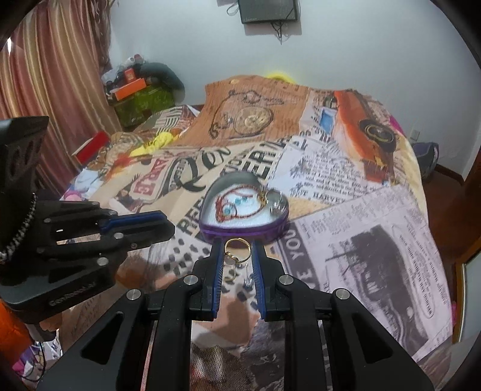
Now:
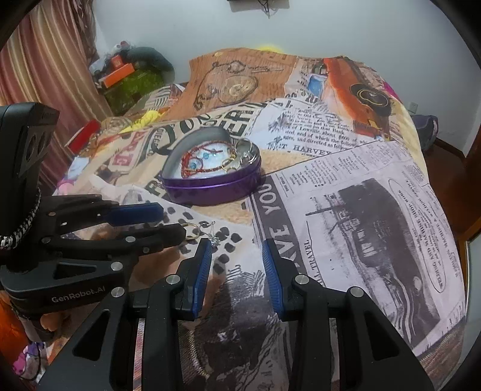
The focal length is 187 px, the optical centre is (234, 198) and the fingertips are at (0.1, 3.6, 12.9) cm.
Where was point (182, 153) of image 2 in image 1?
[215, 195]
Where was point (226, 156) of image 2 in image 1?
[256, 203]
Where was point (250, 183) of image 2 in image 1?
[278, 230]
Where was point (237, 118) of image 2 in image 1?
[260, 159]
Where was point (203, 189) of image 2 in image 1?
[238, 235]
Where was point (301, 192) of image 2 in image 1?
[321, 240]
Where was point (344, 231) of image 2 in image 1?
[354, 273]
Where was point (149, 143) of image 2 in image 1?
[172, 174]
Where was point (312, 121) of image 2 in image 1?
[328, 168]
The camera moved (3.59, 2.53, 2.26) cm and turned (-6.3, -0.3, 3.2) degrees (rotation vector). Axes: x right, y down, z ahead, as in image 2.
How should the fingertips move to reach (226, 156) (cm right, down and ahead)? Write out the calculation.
In image 1: (256, 203)
Lens distortion: small
Without the rotation = (256, 203) rotated by (6.3, 0.3, -3.2) degrees = (257, 181)
Shift in x = 257 - 226 = 31 px
Pixels from centre = 257 - 234 = 23 px
Depth = (focal length * move right - pixels from centre * move ahead) / shift = (187 * 3.59 - 23 * 2.26) / 31 = (671.33 - 51.98) / 31 = 619.35 / 31 = 20.0 cm
Right of the camera = (x - centre x) * depth / focal length = (226 - 234) * 20.0 / 187 = -0.9 cm
Down from the camera = (y - centre y) * depth / focal length = (156 - 198) * 20.0 / 187 = -4.5 cm
Offset = (right, down, depth) - fingertips = (-0.9, -4.5, 20.0) - (0.1, 3.6, 12.9) = (-1.0, -8.1, 7.1) cm
Between the fingers? no
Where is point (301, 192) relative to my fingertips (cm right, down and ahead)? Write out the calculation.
In image 1: (321, 240)
Lens distortion: too large to triangulate
Estimated depth ≈ 16.9 cm
Right of the camera ≈ 6.4 cm
Down from the camera ≈ -0.6 cm
Offset = (right, down, depth) - fingertips = (6.4, -0.6, 16.9) - (0.1, 3.6, 12.9) = (6.3, -4.2, 4.0) cm
Between the fingers? no
